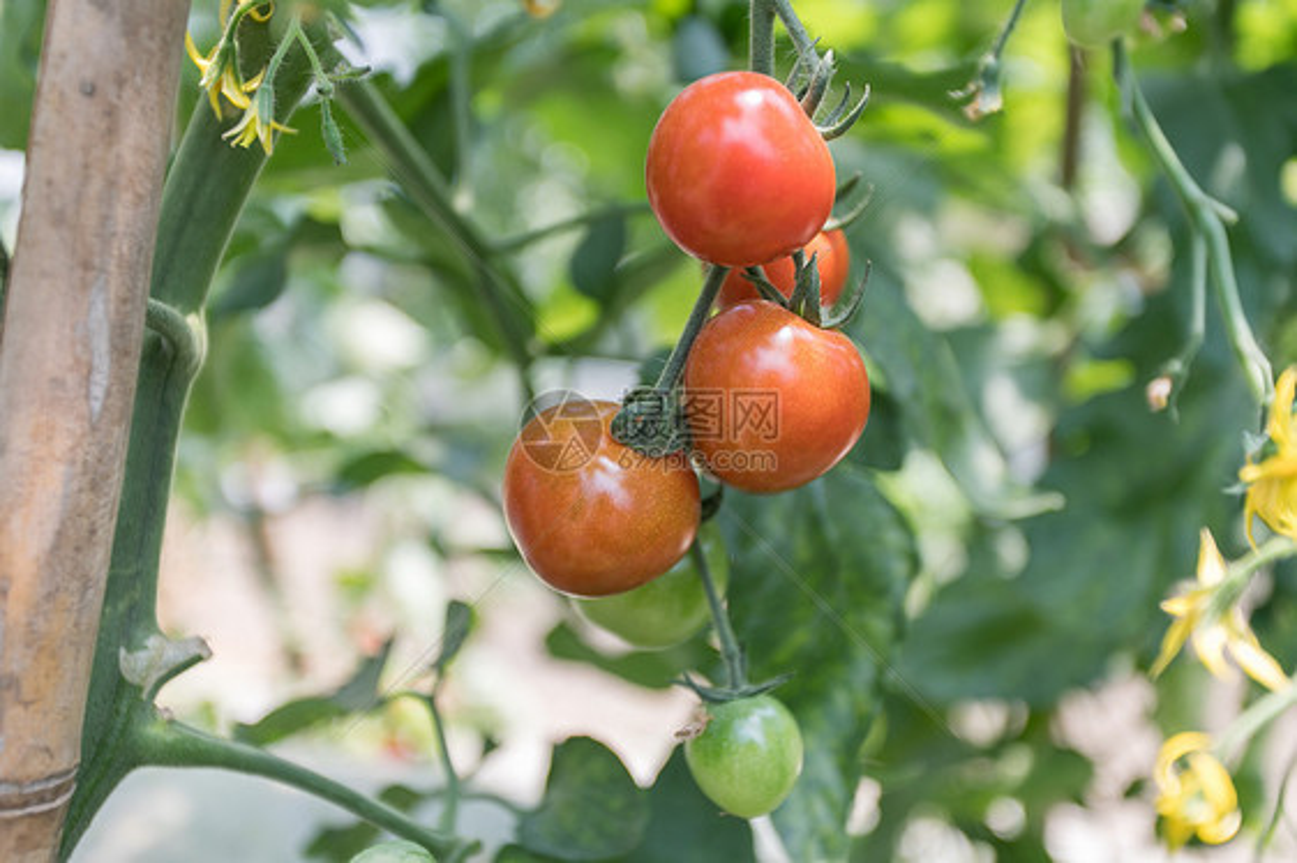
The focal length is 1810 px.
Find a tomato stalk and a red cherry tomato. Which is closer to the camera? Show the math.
Tomato stalk: pixel (1201, 224), depth ≈ 31.7 cm
Red cherry tomato: pixel (739, 171), depth ≈ 25.1 cm
Comparison: 25.1 < 31.7
Closer to the camera: red cherry tomato
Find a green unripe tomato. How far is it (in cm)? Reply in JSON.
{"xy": [663, 601], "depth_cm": 31.5}
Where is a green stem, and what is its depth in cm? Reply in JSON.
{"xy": [158, 409], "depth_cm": 28.0}
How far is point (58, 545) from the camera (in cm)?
24.0
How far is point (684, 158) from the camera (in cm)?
25.6
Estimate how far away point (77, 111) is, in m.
0.240
